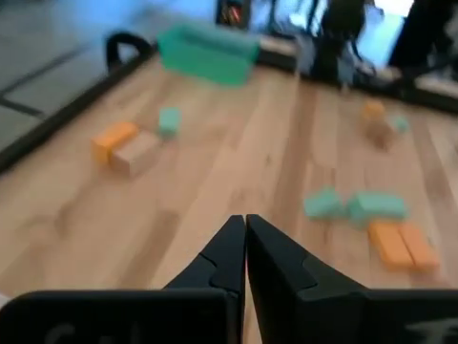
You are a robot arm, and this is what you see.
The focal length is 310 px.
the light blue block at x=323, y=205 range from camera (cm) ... 38.6
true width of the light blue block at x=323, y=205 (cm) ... 4.6
